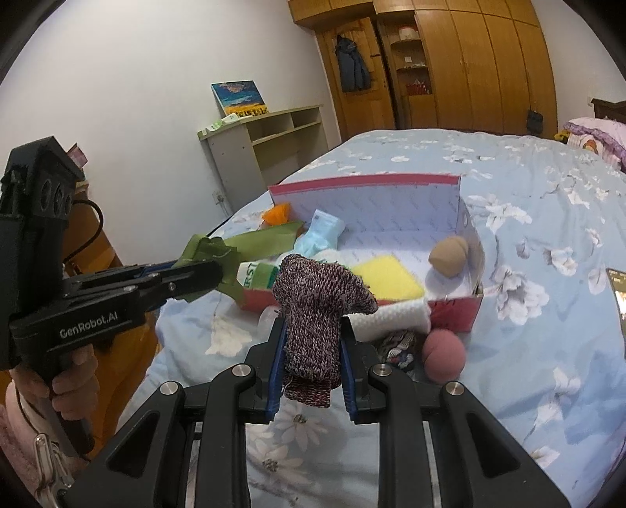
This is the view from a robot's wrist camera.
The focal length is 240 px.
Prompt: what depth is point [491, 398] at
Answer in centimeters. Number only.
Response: 12.4

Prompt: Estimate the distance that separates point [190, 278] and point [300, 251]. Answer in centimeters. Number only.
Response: 18.4

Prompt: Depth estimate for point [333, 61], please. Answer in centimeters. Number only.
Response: 258.4

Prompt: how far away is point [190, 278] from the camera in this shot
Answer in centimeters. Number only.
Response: 13.5

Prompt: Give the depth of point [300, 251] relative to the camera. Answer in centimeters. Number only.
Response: 30.8

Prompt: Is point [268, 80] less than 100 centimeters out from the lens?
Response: nope

